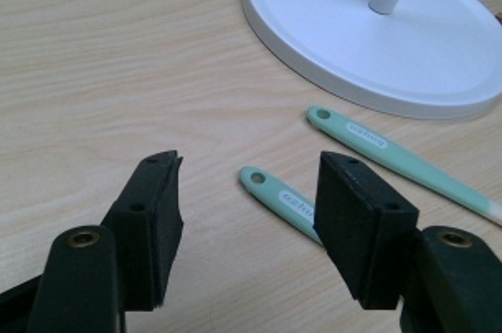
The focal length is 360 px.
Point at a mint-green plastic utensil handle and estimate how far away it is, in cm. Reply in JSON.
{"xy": [345, 131], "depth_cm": 19.5}
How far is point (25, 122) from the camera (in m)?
0.172
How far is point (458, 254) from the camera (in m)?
0.068
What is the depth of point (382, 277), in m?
0.082
